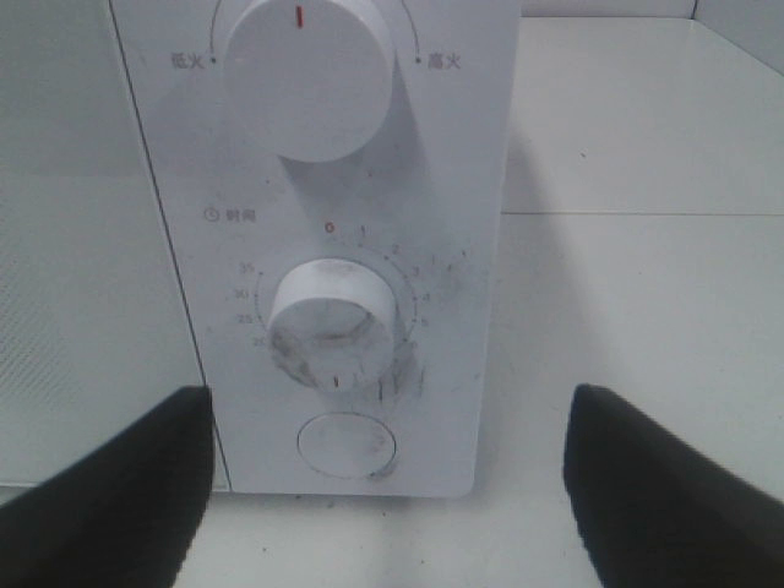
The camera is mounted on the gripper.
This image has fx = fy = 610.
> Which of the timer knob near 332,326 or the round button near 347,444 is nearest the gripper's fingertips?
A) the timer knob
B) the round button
A)
